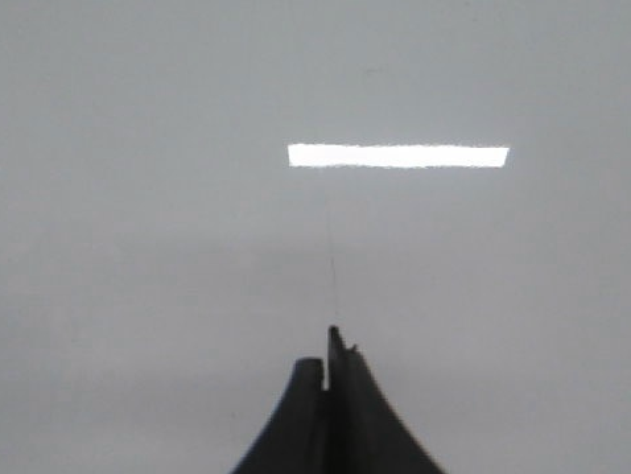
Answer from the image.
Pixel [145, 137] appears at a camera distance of 0.311 m.
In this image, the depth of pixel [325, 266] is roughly 0.307 m.
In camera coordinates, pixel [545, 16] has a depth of 0.299 m.
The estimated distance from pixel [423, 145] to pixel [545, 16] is 0.081 m.
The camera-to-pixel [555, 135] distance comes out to 0.299 m.
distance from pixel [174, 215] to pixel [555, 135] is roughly 0.182 m
